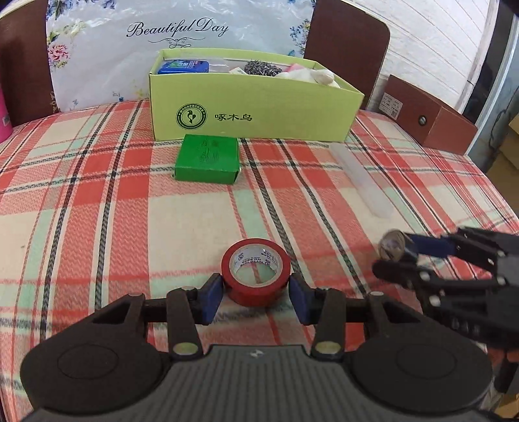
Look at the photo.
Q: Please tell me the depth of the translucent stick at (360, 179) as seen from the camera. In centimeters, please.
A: 29.4 cm
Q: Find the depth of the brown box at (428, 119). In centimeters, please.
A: 39.9 cm
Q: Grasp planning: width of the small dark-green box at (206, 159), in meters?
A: 0.064 m
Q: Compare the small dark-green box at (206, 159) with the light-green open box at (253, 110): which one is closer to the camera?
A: The small dark-green box
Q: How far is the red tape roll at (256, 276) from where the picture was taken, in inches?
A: 6.6 in
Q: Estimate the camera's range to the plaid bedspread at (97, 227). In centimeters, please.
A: 17.9 cm
